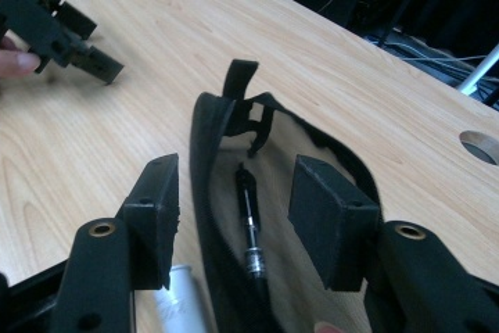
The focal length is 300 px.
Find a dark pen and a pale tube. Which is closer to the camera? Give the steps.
Dark pen: at (248, 222), depth: about 20.8 cm
Pale tube: at (183, 303), depth: about 15.8 cm
Compare the depths: 15.8 < 20.8
Answer: pale tube
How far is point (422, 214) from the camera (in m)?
0.244
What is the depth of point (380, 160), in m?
0.279
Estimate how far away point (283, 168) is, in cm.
25.9
